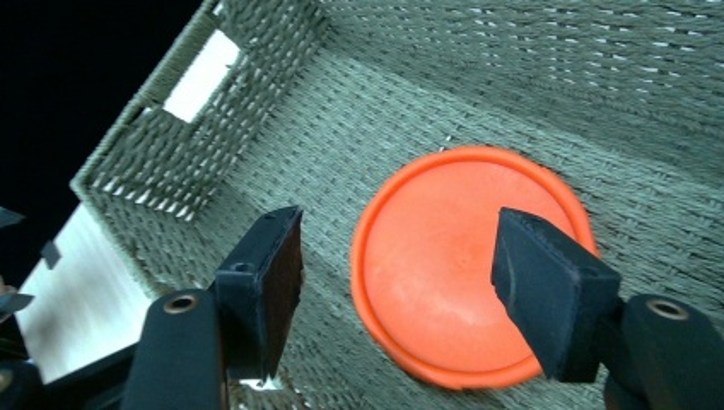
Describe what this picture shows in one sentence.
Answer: A robot gripper's two dark jaws are positioned over a round orange disc lying in a grey-green woven basket.
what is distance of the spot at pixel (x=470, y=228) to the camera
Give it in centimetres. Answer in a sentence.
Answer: The depth of the spot at pixel (x=470, y=228) is 23.9 centimetres.
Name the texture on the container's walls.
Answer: A woven texture
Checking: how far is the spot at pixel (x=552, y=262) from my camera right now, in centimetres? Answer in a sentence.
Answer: The distance between the camera and the spot at pixel (x=552, y=262) comes out to 7.5 centimetres.
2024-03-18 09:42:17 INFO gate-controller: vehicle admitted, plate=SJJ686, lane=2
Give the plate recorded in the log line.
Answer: SJJ686
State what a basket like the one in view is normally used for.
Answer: Storing or carrying things
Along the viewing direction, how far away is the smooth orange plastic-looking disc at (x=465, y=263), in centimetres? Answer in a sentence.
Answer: The estimated depth of the smooth orange plastic-looking disc at (x=465, y=263) from the camera is 23.3 centimetres.
